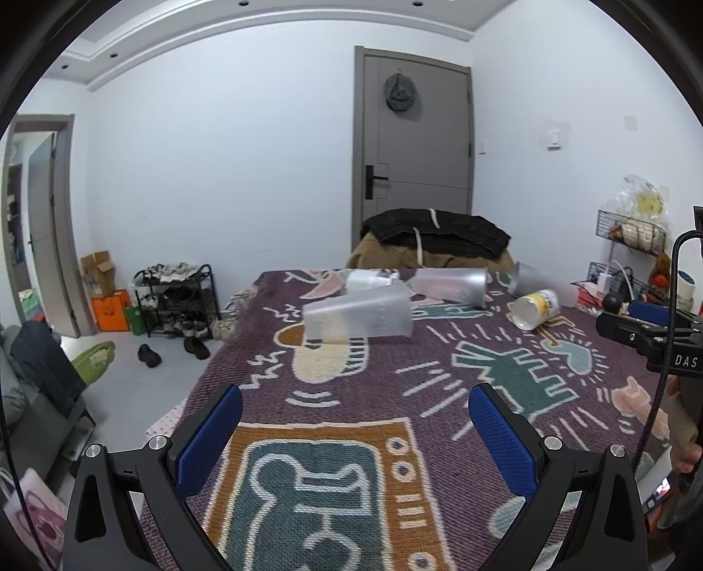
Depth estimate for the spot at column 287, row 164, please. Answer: 1.56 meters
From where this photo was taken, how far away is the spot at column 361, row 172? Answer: 1.63 meters
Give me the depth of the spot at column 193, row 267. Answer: 1.65 meters
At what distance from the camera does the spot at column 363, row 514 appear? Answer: 0.16 meters
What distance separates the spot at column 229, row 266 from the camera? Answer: 1.79 meters
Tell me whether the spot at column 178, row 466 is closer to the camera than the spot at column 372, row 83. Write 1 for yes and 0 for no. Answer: 1
